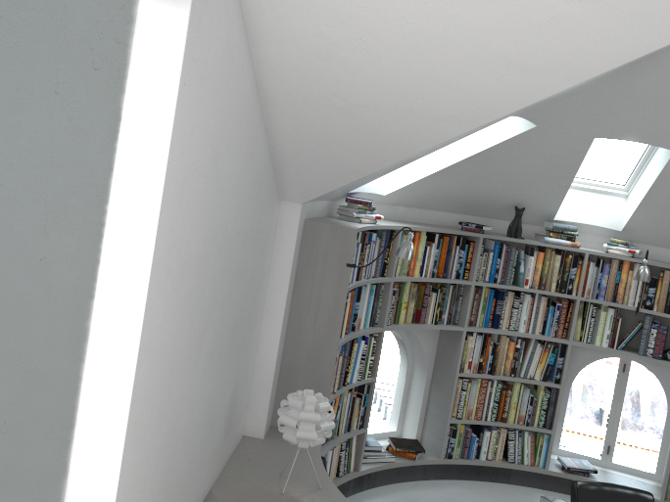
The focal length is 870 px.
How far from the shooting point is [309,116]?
13.4ft

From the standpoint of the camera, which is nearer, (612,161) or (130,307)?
(130,307)

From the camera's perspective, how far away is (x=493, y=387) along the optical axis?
7271 millimetres

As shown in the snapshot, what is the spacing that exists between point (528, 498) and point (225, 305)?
4.09 metres

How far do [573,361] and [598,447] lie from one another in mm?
25788

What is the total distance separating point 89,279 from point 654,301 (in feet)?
19.0

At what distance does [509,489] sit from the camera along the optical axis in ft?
23.8

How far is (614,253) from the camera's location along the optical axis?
7.14 m

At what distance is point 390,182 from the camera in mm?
6493

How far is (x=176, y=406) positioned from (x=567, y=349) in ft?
15.1

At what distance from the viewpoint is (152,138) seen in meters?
2.64

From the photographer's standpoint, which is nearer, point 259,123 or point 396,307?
point 259,123

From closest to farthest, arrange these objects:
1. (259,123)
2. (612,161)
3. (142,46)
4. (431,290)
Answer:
(142,46) < (259,123) < (431,290) < (612,161)

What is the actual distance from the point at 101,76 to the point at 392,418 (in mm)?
15666

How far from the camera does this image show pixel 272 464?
5033mm

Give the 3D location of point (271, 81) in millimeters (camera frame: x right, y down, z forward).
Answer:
(-279, -748, 3808)

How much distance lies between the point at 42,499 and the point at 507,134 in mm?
4202

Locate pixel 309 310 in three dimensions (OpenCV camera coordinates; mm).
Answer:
(-166, 381, 5590)

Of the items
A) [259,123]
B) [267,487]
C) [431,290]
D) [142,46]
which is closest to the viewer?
[142,46]

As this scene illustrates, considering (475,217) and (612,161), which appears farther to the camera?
(612,161)

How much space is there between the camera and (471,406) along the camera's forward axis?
23.7ft

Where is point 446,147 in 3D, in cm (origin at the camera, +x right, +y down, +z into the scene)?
(81, -75, 627)

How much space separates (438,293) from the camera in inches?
273
